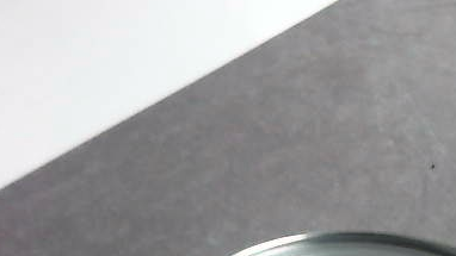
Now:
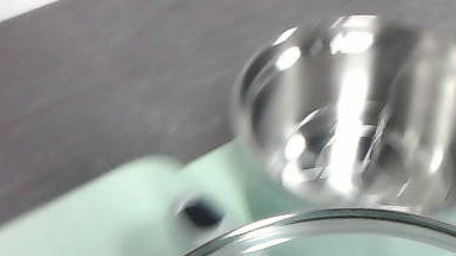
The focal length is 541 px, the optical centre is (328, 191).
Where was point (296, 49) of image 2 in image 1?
out of view
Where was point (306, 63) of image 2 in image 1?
out of view
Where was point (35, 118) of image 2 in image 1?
out of view
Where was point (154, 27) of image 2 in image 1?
out of view
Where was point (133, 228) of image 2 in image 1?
out of view
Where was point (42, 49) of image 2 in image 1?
out of view
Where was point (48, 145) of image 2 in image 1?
out of view
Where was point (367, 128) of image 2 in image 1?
out of view
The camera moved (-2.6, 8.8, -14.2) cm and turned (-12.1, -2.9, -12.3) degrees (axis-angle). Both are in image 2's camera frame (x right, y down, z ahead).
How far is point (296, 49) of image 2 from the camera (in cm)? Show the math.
In image 1: out of view, so can't triangulate
Depth by eye ≈ 33.3 cm
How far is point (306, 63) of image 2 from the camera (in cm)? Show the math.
In image 1: out of view, so can't triangulate
Depth by eye ≈ 34.1 cm
